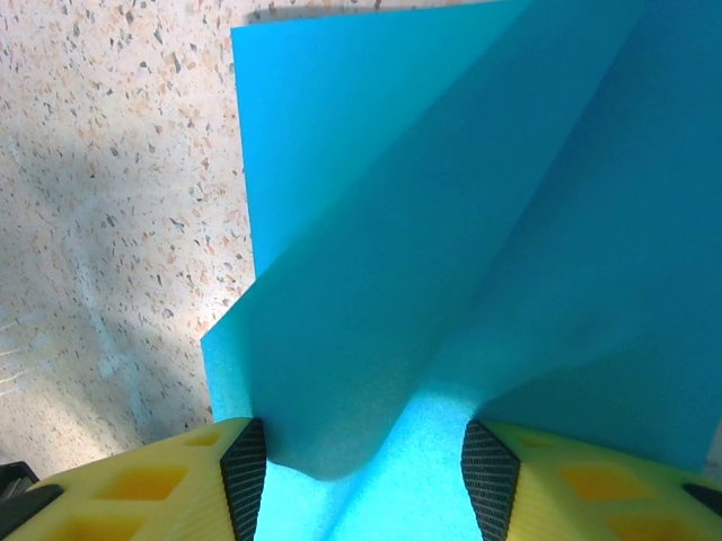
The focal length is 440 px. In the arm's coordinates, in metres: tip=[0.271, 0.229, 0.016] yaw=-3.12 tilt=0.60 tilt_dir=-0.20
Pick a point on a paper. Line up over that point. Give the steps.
Paper: pixel (451, 225)
Spot straight below the gripper: (383, 424)
Offset right in the picture ~ 0.013 m
Offset up in the picture ~ 0.046 m
Picture right, in the arm's axes = (cos(yaw), sin(yaw)) = (cos(-3.12), sin(-3.12)) = (-1.000, -0.022)
Picture up, in the arm's axes = (-sin(yaw), cos(yaw)) = (0.022, -1.000)
Move = offset right * picture right + offset up * picture up = 0.013 * (-1.000, -0.022) + 0.046 * (0.022, -1.000) = (-0.012, -0.046) m
Goal = tip + move = (0.271, 0.229) + (-0.012, -0.046) = (0.259, 0.183) m
Length of the move = sqrt((-0.012)**2 + (-0.046)**2) = 0.048 m
Lined up already (within 0.02 m)? 0.048 >= 0.02, so no
